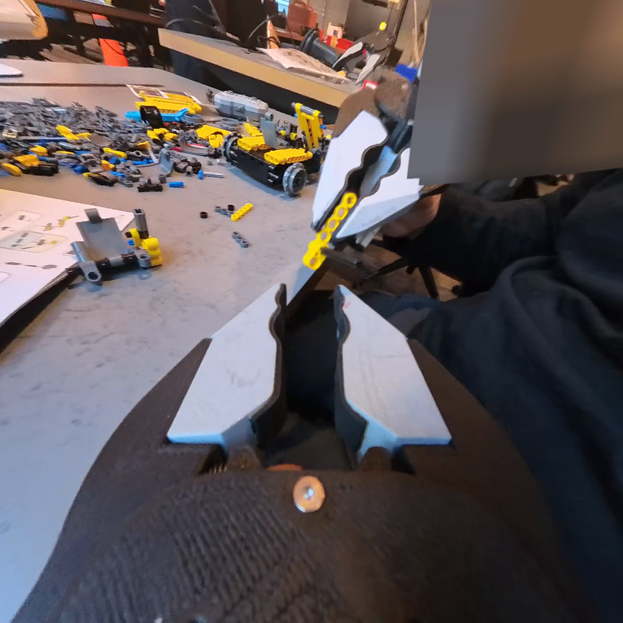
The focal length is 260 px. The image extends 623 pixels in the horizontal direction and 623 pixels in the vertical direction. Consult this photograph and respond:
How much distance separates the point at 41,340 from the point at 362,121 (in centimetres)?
23.7

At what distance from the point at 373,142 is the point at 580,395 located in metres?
0.18

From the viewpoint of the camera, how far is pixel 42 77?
47.1cm

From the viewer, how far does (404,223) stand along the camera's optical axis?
0.866ft

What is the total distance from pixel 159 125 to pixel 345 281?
100.2 centimetres

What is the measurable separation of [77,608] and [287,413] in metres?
0.12

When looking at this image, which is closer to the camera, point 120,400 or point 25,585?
point 25,585

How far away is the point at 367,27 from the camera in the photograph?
401.0 cm

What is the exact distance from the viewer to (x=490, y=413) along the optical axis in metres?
0.16

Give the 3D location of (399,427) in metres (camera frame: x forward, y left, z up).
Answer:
(0.065, -0.022, -0.029)

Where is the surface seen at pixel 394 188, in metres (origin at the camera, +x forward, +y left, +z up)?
(0.156, -0.050, 0.073)

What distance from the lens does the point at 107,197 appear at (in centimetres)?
25.7

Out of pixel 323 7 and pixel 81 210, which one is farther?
pixel 323 7

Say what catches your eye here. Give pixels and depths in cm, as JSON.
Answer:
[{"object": "beam", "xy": [315, 253], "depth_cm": 14.1}, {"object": "grey table", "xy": [168, 320], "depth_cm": 17.5}, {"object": "partly built vehicle", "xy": [269, 152], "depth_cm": 35.4}]

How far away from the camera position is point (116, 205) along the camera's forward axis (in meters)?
0.25

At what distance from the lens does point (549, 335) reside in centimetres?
16.6

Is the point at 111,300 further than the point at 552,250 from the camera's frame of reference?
No

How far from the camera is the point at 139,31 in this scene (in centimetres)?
158.2
